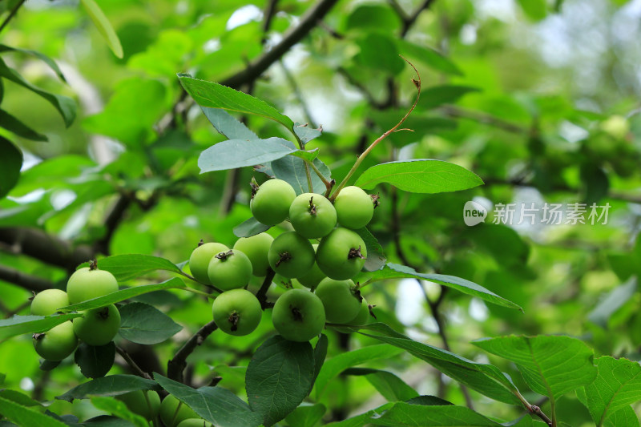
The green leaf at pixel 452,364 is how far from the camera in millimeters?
About 379 millimeters
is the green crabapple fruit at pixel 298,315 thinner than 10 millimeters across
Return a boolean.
False
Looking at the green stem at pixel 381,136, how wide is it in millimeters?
About 2 millimeters
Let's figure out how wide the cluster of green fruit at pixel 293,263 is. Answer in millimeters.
About 81 millimeters
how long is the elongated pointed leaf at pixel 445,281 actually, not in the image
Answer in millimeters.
About 67 millimeters
